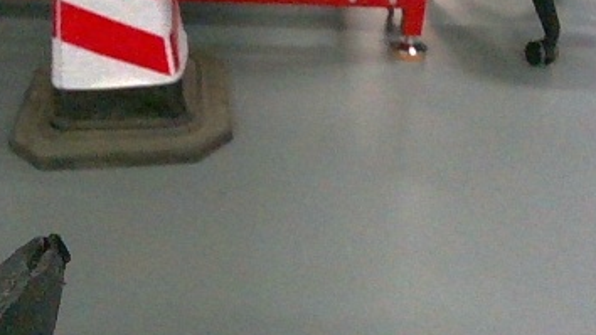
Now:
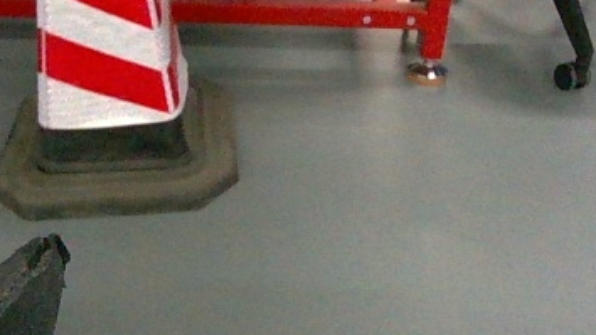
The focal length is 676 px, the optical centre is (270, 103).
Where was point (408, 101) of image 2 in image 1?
[390, 74]
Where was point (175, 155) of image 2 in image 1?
[176, 115]
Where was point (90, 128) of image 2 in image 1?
[99, 89]
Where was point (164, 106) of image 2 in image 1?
[165, 69]
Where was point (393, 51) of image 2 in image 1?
[378, 30]
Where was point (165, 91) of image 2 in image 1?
[167, 56]
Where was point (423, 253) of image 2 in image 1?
[397, 200]
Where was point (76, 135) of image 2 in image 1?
[87, 95]
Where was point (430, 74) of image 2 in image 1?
[410, 50]
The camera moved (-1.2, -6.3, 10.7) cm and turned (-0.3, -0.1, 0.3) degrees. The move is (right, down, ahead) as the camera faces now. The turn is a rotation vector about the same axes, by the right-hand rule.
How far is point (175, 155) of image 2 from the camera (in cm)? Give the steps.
Match in image 1: (176, 115)
Lens distortion: small
With the camera's turn undone = (176, 115) rotated by (0.3, 0.1, -0.3) degrees = (177, 112)
Shift in y = 112 - 155 = -43 px
Pixels from centre = 112 - 103 = 9 px
Depth = (focal length * move down - pixels from centre * move ahead) / shift = (676 * (-6.3) - 9 * 10.7) / (-43) = (-4258.8 - 96.3) / (-43) = -4355.1 / (-43) = 101.3 cm
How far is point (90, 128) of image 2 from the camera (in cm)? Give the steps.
Match in image 1: (99, 89)
Lens distortion: small
With the camera's turn undone = (99, 89) rotated by (0.3, 0.1, -0.3) degrees = (100, 86)
Shift in y = 86 - 128 = -42 px
Pixels from centre = 86 - 103 = -17 px
Depth = (focal length * move down - pixels from centre * move ahead) / shift = (676 * (-6.3) - (-17) * 10.7) / (-42) = (-4258.8 - (-181.9)) / (-42) = -4076.9 / (-42) = 97.1 cm
